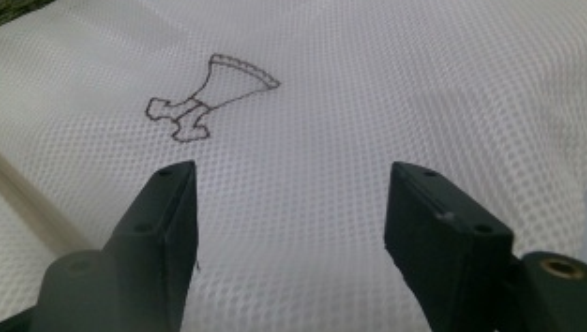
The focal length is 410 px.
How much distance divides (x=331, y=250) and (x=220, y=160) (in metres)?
0.073

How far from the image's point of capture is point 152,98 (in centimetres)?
23.3

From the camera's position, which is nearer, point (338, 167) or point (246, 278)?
point (246, 278)

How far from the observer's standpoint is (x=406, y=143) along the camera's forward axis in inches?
8.05

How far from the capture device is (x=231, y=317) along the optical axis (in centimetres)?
14.1

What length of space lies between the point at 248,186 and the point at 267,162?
0.017m

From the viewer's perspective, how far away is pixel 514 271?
7.4 centimetres

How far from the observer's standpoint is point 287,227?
0.575 ft

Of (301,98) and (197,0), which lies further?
(197,0)

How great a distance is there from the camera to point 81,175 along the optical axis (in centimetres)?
19.7

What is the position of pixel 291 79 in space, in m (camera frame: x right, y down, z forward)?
(-0.002, -0.051, 0.241)

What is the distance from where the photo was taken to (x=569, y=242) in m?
0.153

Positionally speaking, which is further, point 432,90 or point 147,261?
point 432,90

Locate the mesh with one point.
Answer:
[383, 62]

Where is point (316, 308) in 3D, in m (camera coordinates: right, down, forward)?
(0.008, 0.050, 0.143)

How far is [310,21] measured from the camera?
0.281 meters

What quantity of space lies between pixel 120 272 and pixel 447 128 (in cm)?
17.4

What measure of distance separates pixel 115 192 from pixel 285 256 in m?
0.090
